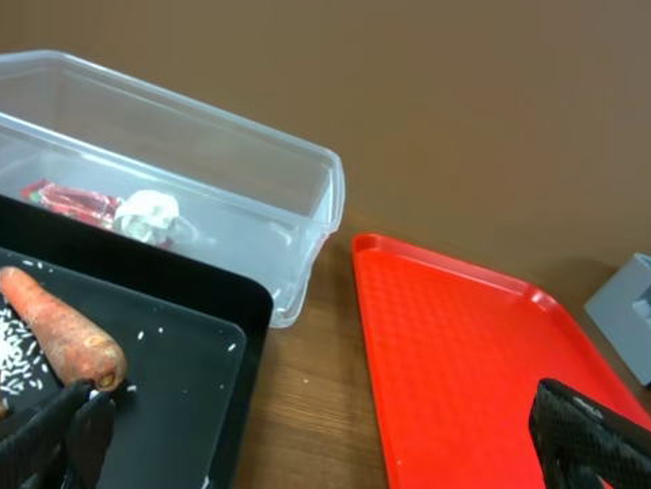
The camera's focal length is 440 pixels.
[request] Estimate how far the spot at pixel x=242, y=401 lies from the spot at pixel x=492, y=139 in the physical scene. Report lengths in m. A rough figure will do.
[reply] They're about 0.48 m apart.
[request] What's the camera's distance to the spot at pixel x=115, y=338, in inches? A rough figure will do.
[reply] 12 in from the camera.
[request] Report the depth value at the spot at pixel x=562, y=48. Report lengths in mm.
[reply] That's 524 mm.
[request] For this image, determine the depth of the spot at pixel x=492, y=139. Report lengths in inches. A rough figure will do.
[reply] Around 23 in.
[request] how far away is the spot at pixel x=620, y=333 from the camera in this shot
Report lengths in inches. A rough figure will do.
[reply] I'd estimate 22 in.
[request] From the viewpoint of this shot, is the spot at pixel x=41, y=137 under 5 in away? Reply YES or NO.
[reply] NO
